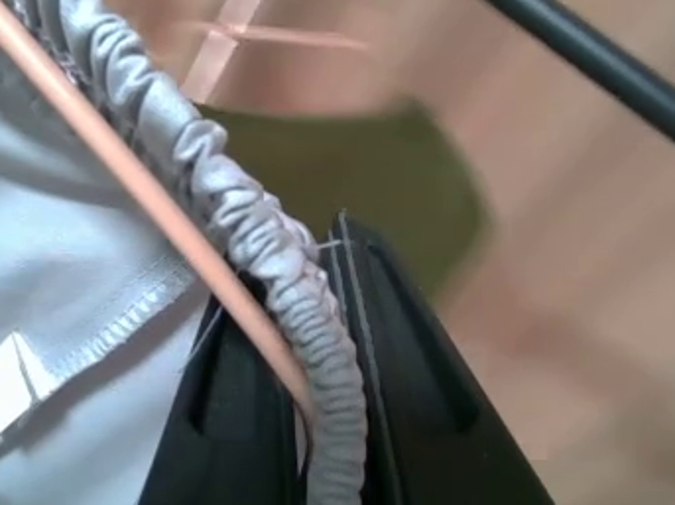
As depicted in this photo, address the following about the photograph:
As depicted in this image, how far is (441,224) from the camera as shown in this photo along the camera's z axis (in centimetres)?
51.1

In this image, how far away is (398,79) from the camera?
0.584 m

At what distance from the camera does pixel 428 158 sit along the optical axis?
19.14 inches

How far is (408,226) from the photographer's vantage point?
0.505 meters

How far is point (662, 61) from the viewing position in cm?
50.2

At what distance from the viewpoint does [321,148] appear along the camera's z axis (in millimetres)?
461
